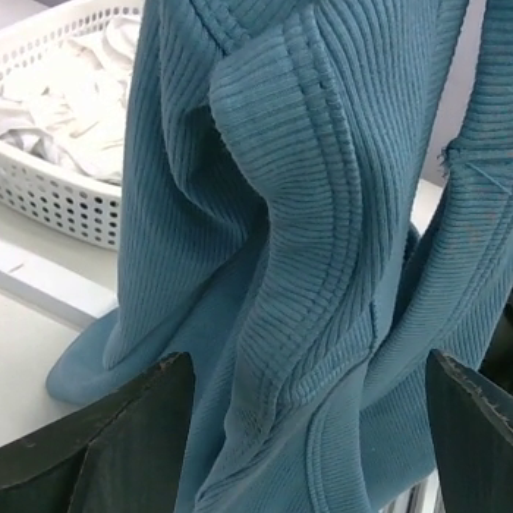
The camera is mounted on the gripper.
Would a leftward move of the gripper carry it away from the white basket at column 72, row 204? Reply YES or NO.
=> NO
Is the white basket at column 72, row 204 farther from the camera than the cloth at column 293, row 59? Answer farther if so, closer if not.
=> farther
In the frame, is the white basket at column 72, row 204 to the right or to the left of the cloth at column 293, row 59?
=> left
